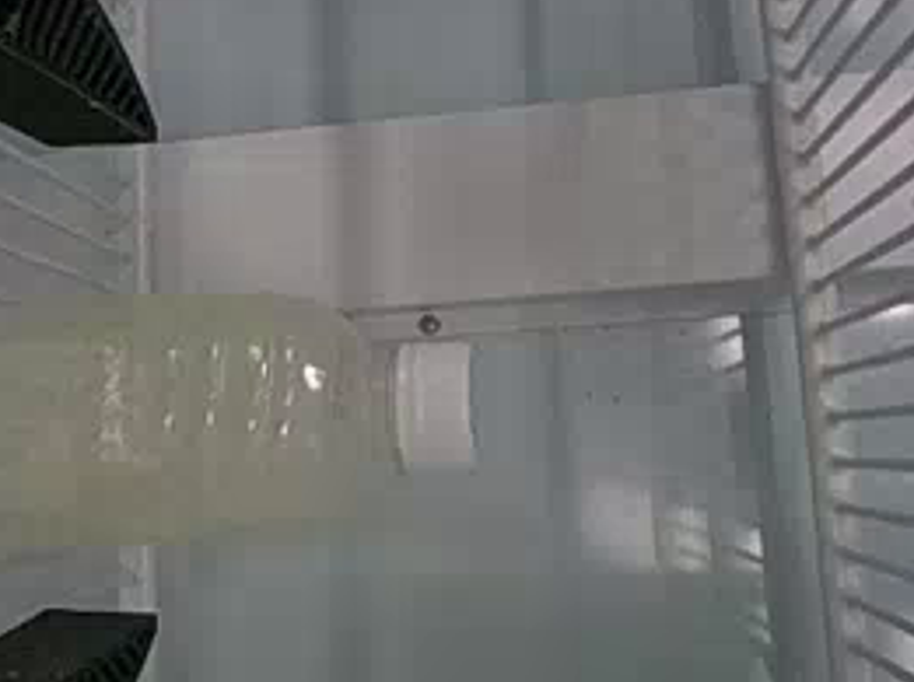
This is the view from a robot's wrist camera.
Could you tell me the width of the white cap? -> 1.7 cm
Looking at this photo, what's the depth of the white cap? -> 17.2 cm
Longest visible extent of the white cap? -> 2.8 cm
